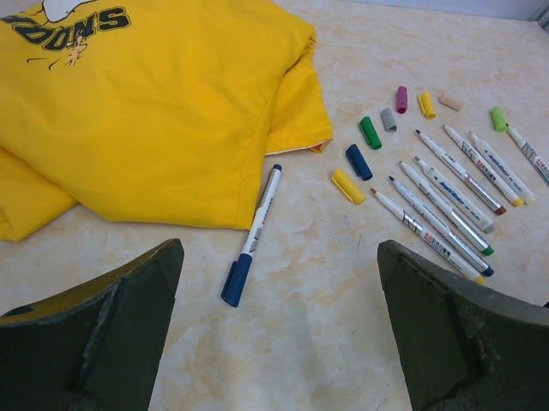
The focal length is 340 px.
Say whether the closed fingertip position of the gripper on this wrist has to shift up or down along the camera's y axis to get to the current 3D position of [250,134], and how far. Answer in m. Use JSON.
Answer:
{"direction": "up", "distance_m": 0.085}

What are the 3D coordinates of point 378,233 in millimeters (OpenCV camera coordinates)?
(95, 26, 320)

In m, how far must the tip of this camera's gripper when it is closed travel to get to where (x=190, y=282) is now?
0.133

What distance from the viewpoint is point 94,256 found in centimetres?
25.0

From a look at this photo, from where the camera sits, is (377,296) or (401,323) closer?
(401,323)

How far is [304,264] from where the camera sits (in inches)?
11.29

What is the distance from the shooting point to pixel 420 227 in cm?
32.4

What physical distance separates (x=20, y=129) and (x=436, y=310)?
279mm

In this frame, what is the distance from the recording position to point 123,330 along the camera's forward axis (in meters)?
0.094

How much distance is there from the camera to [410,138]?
403 mm

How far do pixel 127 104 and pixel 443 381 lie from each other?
0.266m

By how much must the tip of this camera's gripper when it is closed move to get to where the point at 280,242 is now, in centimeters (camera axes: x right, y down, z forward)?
(0.0, 1.3, 14.2)

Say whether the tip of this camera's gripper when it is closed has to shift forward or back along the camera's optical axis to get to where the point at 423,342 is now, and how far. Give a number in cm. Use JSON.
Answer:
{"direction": "back", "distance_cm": 4.7}

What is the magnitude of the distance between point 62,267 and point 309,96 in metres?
0.276

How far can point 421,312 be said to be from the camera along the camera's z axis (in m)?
0.103

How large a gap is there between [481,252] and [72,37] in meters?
0.436

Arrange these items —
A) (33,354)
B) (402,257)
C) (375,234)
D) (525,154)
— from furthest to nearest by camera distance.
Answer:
(525,154), (375,234), (402,257), (33,354)

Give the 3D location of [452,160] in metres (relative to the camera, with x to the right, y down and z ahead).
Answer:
(0.201, -0.053, 0.386)

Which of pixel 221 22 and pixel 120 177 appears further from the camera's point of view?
pixel 221 22

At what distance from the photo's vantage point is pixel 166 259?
13.0cm

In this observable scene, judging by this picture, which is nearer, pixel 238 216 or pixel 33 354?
pixel 33 354

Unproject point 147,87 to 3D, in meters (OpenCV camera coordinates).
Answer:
(-0.108, -0.097, 0.272)

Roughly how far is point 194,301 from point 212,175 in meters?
0.103

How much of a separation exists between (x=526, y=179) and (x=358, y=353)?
0.328 m

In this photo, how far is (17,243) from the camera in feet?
0.794

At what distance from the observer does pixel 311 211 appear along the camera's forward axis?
0.317 metres

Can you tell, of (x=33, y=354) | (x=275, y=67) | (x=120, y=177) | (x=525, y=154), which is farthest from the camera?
(x=525, y=154)
